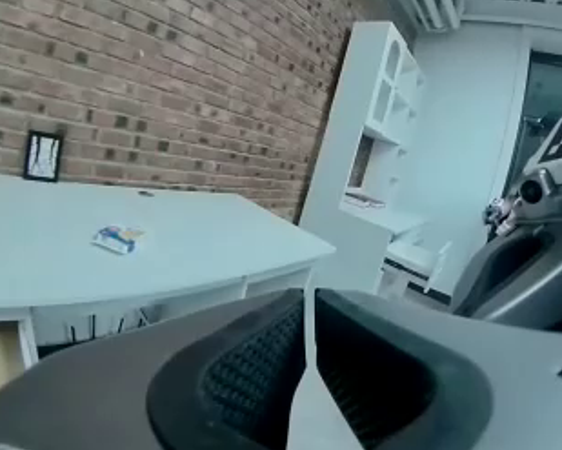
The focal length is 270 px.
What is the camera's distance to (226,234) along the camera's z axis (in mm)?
880

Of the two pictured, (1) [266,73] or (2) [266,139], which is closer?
(1) [266,73]

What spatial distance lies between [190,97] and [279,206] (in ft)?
2.90

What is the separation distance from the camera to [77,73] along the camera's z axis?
0.70 m

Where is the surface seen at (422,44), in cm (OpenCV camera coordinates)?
(145.2, -178.1, 217.2)

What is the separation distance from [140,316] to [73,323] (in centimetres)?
27.1

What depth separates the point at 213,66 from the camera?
1.02 m

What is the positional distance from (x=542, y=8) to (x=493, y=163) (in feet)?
5.21

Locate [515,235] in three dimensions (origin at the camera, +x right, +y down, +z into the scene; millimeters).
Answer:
(174, 17, 169)

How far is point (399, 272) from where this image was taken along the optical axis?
1.44 meters

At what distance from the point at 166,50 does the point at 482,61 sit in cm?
271.8

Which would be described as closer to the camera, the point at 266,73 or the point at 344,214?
the point at 266,73

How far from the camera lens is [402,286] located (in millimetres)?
2214

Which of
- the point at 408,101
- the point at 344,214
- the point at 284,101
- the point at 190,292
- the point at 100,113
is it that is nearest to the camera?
the point at 190,292

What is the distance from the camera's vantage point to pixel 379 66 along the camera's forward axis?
136.4 cm

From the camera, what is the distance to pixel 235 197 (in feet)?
4.29

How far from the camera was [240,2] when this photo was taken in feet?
3.11

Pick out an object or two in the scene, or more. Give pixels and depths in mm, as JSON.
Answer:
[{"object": "packet", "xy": [115, 237], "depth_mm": 592}]
